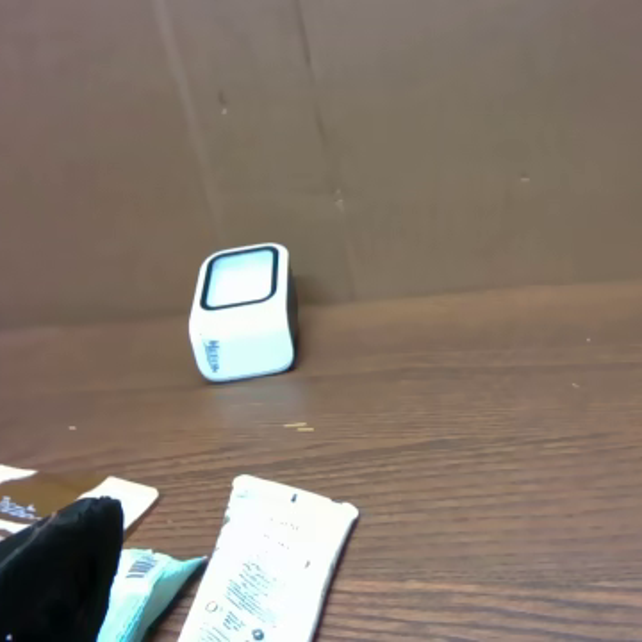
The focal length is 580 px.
Query: Width of the white barcode scanner please. Round it.
Result: 4 in.
Query: quick check: the white barcode scanner or the white tube closer to cam?
Result: The white tube.
